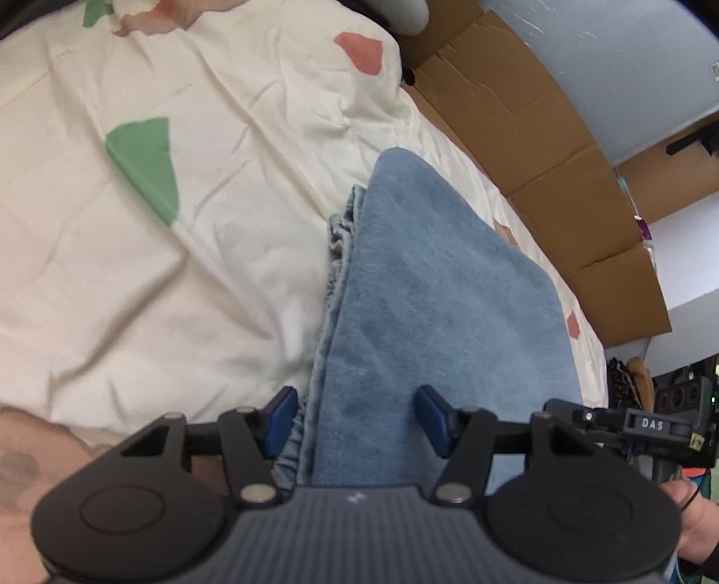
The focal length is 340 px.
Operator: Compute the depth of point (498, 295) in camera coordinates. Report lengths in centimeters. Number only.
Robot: 22.4
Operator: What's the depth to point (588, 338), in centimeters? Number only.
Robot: 55.1
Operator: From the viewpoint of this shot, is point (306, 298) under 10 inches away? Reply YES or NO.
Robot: YES
